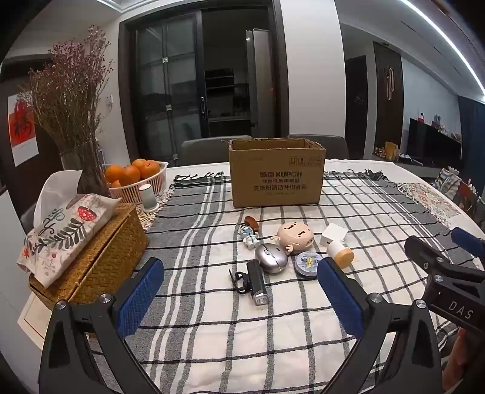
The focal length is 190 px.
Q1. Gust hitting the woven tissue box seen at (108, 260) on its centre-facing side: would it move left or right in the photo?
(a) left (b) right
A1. (a) left

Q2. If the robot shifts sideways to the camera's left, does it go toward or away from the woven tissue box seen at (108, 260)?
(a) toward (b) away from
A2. (a) toward

